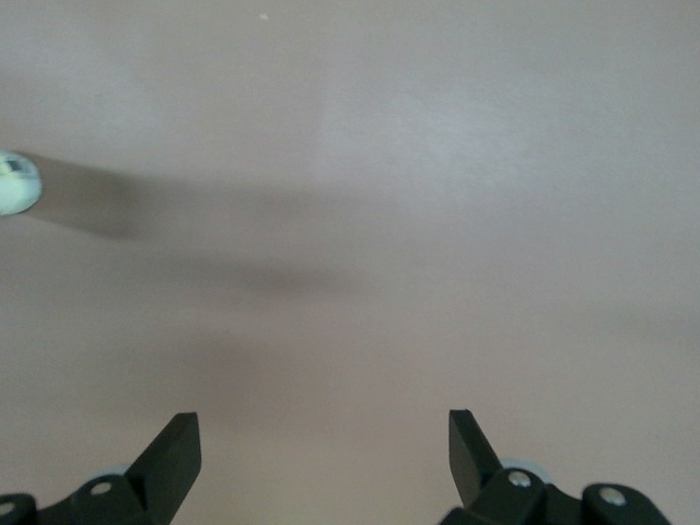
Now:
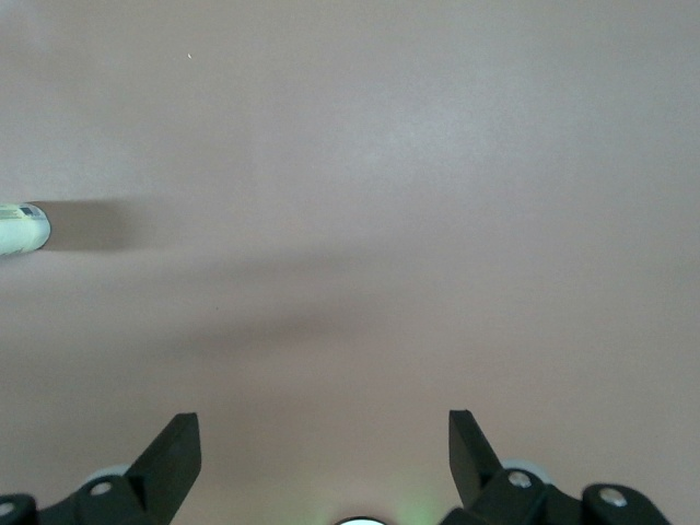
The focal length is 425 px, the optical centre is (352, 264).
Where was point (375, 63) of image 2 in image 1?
[497, 82]
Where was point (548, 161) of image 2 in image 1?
[668, 249]
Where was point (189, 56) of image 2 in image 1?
[264, 14]
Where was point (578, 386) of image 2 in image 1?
hidden
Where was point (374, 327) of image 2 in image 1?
[409, 391]
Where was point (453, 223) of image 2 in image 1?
[535, 296]
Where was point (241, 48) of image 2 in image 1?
[332, 21]
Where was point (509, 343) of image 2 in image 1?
[557, 442]
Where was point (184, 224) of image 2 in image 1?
[210, 223]
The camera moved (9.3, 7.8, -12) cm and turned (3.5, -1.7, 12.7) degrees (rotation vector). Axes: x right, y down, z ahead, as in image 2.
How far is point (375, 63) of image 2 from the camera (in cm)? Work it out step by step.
In image 1: (497, 82)
Lens distortion: small
Corrected for the turn = (497, 82) rotated by (-3.5, 1.7, -12.7) degrees = (467, 82)
Parallax in x = 467 - 375 = 92 px
Pixels from centre = 467 - 352 = 115 px
Depth = (focal length * move right - pixels from centre * move ahead) / parallax = (425 * 9.3 - 115 * (-12)) / 92 = (3952.5 - (-1380)) / 92 = 5332.5 / 92 = 58.0 cm
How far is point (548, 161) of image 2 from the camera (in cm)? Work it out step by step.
In image 1: (668, 249)
Lens distortion: small
Corrected for the turn = (668, 249) rotated by (-3.5, 1.7, -12.7) degrees = (678, 203)
Parallax in x = 678 - 548 = 130 px
Pixels from centre = 678 - 352 = 326 px
Depth = (focal length * move right - pixels from centre * move ahead) / parallax = (425 * 9.3 - 326 * (-12)) / 130 = (3952.5 - (-3912)) / 130 = 7864.5 / 130 = 60.5 cm
